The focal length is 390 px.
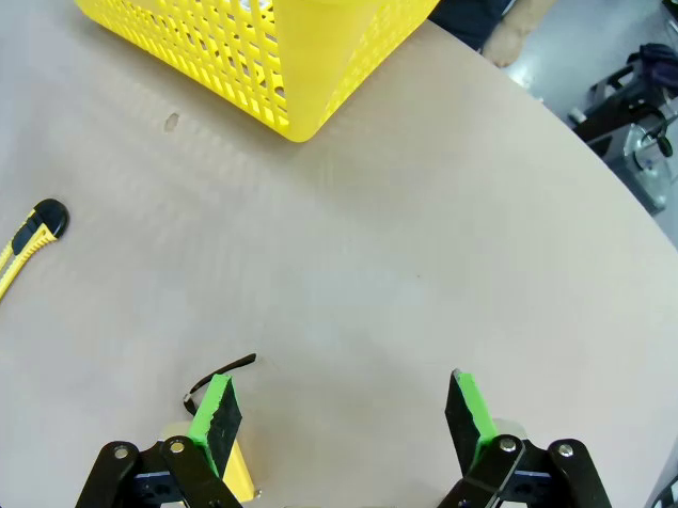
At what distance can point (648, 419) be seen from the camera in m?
0.27

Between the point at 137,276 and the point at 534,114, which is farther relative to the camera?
the point at 534,114

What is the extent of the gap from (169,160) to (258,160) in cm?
6.8

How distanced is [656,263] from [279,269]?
1.228 feet

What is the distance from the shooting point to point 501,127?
0.30 metres

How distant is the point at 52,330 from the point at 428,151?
12.39 inches

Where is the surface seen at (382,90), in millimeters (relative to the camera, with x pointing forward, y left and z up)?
(296, -36, 134)

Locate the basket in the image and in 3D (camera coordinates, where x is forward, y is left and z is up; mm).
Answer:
(253, 51), at (168, 41, 99)

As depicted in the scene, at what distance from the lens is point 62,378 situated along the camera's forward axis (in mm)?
215

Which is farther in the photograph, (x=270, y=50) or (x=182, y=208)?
(x=182, y=208)

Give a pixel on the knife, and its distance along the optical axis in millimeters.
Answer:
(24, 249), 220 millimeters

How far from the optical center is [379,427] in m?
0.24

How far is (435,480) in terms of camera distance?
237 millimetres

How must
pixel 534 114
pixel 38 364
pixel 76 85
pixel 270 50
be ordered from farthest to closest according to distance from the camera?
pixel 534 114 → pixel 76 85 → pixel 38 364 → pixel 270 50

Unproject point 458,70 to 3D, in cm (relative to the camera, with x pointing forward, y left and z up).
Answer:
(31.2, -10.8, 16.6)

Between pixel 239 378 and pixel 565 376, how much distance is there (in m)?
0.25

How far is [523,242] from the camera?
28.5 centimetres

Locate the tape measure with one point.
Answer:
(233,470)

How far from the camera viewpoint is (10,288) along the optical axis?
221 millimetres

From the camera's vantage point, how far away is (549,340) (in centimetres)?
27.1
